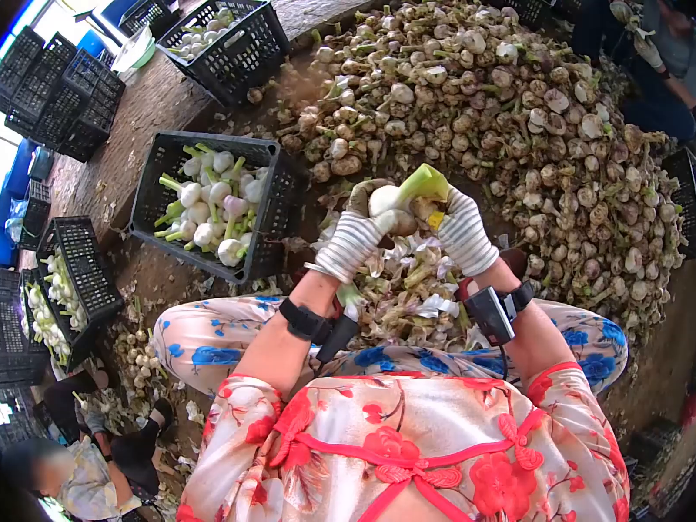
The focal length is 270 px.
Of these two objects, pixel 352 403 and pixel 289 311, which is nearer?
pixel 352 403

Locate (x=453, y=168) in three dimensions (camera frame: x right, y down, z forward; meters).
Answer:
(0.281, -0.246, 0.643)

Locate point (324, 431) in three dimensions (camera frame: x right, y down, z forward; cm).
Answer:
(-2.1, 14.3, 19.1)

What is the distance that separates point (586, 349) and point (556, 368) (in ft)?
0.401

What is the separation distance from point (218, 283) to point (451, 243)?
2.221 ft

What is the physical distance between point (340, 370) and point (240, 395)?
156 mm

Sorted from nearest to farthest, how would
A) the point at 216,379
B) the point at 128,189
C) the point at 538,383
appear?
the point at 538,383 → the point at 216,379 → the point at 128,189

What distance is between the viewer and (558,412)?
0.174 metres

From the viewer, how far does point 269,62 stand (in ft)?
2.057

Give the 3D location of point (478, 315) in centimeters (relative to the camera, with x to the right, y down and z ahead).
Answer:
(14.5, 6.2, 26.9)

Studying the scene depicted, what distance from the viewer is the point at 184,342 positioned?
0.313m

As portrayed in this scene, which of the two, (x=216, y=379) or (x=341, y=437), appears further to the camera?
(x=216, y=379)

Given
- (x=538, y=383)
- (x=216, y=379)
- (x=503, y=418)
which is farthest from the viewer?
(x=216, y=379)

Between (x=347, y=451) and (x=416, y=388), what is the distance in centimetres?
9.7

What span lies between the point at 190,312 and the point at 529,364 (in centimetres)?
47.8

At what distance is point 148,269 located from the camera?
0.765 metres

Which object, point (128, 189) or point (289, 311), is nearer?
point (289, 311)

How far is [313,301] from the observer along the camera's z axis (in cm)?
31.6

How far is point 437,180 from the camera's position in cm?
27.7

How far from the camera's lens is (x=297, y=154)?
712mm

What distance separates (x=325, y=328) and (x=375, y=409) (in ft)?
0.467

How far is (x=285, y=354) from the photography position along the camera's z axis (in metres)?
0.302

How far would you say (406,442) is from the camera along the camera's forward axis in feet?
0.601
